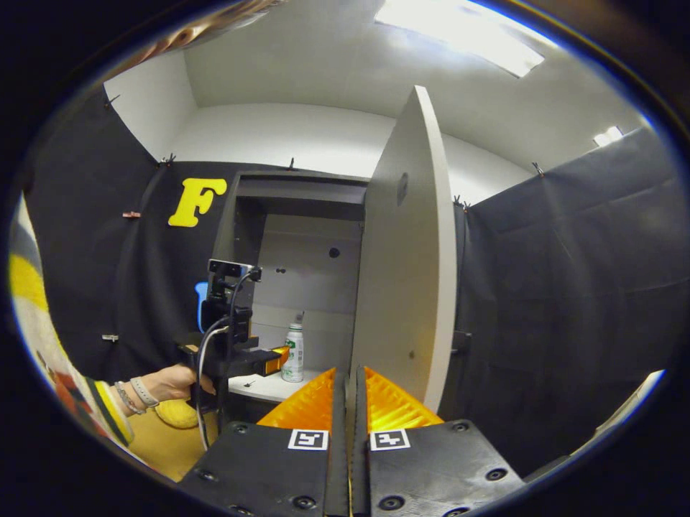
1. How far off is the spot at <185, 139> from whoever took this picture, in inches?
41.1 inches.
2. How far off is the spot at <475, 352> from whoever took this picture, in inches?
36.0 inches.
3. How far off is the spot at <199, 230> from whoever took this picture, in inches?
33.7 inches.
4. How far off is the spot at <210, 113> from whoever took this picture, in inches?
45.7 inches.
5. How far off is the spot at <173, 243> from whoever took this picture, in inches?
32.1 inches.
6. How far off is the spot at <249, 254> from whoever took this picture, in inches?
25.5 inches.
